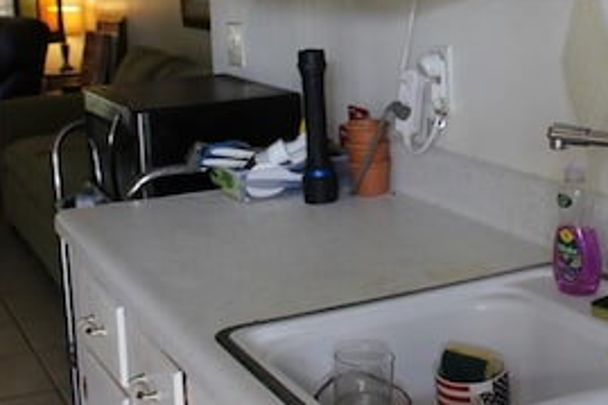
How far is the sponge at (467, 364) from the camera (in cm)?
169.8
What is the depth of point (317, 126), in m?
2.482
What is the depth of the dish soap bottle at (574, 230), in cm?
178.9
